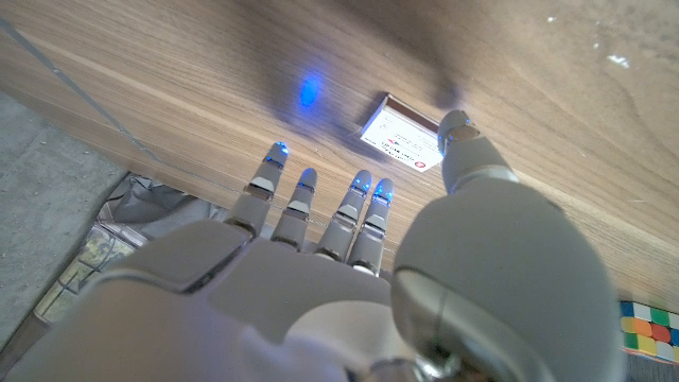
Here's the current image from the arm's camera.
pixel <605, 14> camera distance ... 8 cm
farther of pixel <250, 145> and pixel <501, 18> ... Pixel <250, 145>
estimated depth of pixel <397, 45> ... 11 cm
